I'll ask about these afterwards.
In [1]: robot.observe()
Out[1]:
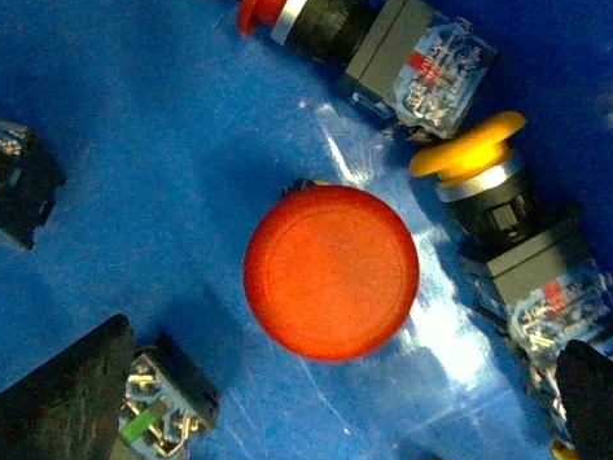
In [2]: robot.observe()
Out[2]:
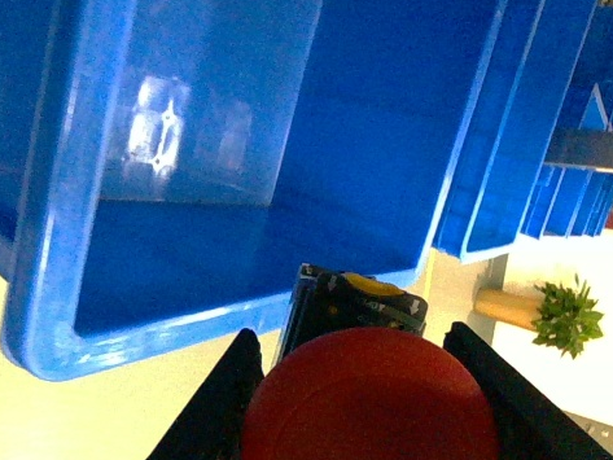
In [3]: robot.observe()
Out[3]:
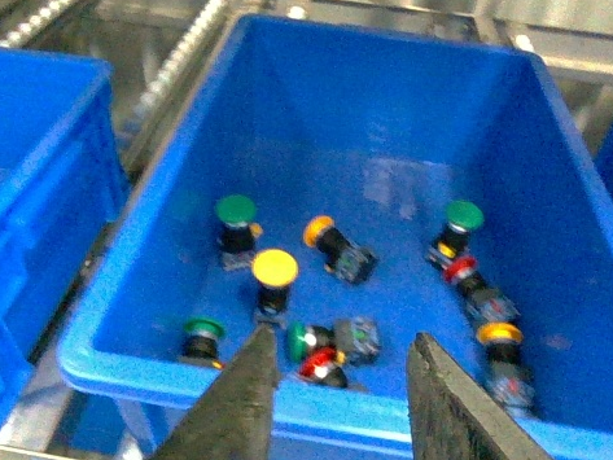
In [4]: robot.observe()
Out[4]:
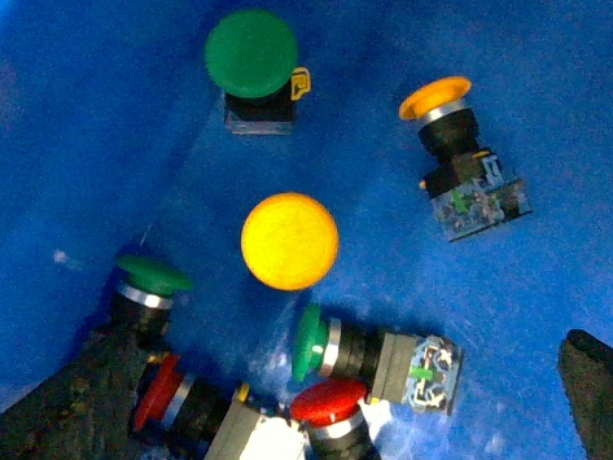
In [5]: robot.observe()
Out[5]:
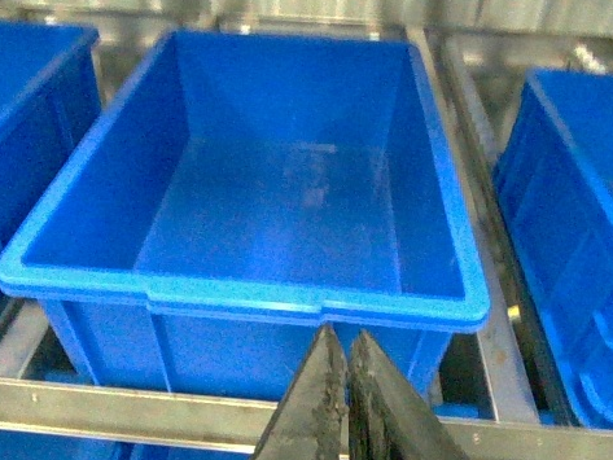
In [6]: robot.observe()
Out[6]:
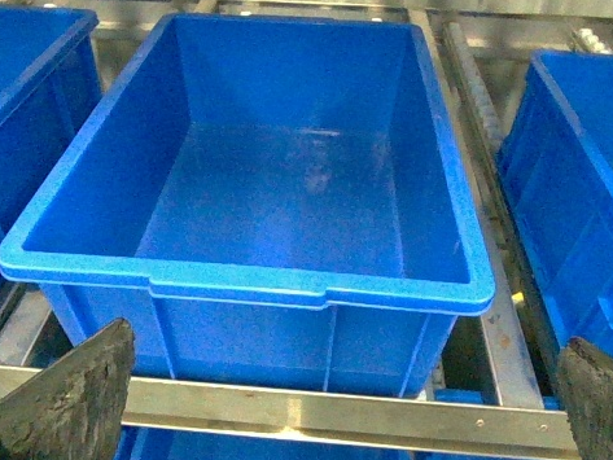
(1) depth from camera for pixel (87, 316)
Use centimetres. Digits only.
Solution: 40.4
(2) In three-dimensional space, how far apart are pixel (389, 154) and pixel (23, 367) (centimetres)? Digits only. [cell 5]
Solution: 53.7
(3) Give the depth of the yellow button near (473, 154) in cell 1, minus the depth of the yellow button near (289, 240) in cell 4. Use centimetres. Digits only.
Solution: -5.1
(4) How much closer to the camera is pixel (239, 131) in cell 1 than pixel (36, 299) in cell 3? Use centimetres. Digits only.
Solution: 24.0
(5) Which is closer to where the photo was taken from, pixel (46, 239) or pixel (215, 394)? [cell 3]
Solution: pixel (215, 394)
